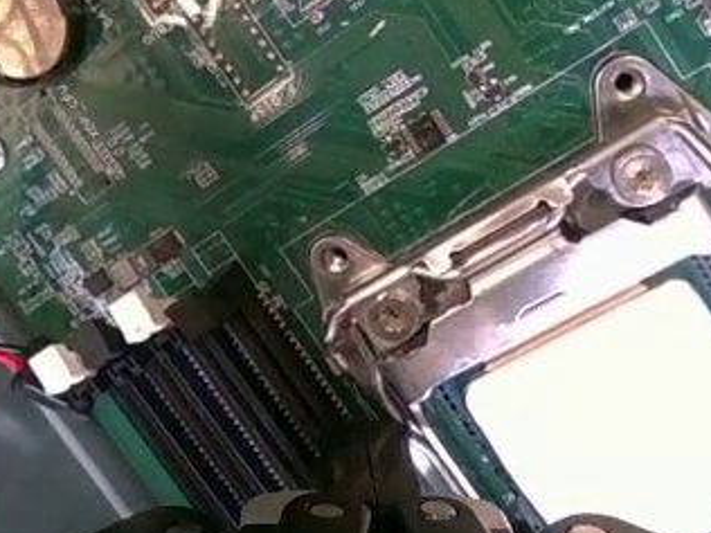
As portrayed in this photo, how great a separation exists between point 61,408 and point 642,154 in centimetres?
11.4

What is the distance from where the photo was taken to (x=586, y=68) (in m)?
0.140

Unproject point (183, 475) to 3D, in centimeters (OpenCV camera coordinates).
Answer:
(-3.4, 4.1, 17.5)

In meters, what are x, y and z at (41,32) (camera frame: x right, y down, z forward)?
(-0.054, -0.041, 0.148)

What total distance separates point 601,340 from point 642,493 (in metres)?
0.029

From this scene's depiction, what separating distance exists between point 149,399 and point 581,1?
10.5 cm

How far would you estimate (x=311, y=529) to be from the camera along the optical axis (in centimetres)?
10.8

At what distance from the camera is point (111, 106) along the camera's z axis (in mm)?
156

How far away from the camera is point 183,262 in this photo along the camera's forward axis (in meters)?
0.164

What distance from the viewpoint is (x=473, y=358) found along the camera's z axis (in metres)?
0.150

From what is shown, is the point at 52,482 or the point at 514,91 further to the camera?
the point at 52,482

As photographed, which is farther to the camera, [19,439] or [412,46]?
[19,439]

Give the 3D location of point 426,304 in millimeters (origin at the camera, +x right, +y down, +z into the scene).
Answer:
(12, 6, 152)

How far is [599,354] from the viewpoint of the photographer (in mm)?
147

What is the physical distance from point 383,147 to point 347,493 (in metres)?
0.059

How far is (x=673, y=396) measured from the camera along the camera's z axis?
147 mm

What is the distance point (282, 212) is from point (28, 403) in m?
0.064

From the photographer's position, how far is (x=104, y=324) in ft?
0.503

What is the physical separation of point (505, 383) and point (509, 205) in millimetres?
30

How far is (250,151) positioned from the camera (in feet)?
0.507
